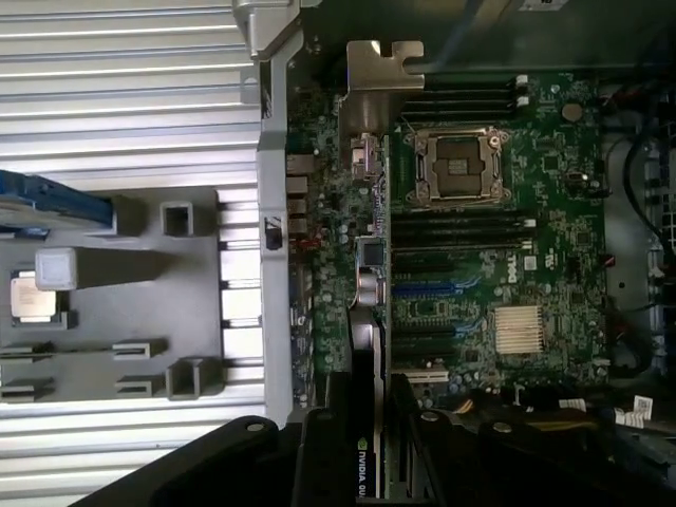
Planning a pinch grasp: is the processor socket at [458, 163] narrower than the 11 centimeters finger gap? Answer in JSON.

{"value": true}

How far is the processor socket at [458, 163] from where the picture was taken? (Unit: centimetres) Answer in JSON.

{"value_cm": 39.7}

